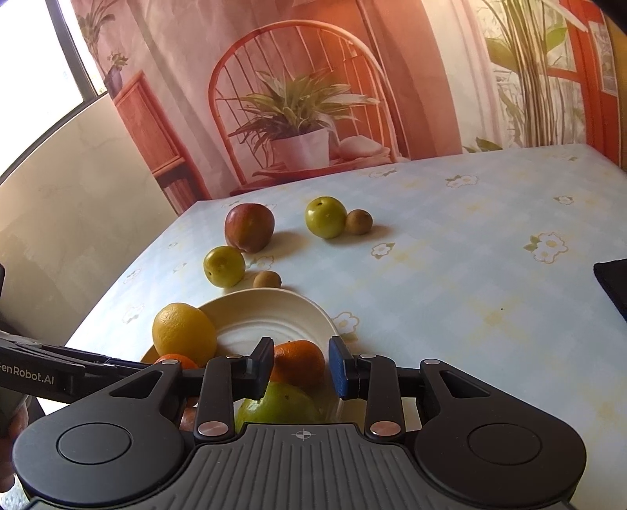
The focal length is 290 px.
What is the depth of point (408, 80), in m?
0.41
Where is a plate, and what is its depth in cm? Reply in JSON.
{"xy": [247, 316], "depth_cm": 25.7}
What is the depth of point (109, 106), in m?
0.77
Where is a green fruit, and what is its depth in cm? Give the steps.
Location: (325, 213)
Opposite edges: (325, 196), (325, 238)
Span in the image = 238 - 196 = 42 px
Actual span ≈ 4.6 cm
Depth = focal length · actual span / span in the image = 290 · 4.6 / 42 = 31.8 cm
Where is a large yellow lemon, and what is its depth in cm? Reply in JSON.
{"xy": [181, 330], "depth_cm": 21.4}
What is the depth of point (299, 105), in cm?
52.2
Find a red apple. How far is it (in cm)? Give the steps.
Location: (249, 224)
Opposite edges: (224, 228), (273, 228)
Span in the image = 273 - 224 = 49 px
Actual span ≈ 6.1 cm
Depth = focal length · actual span / span in the image = 290 · 6.1 / 49 = 36.1 cm
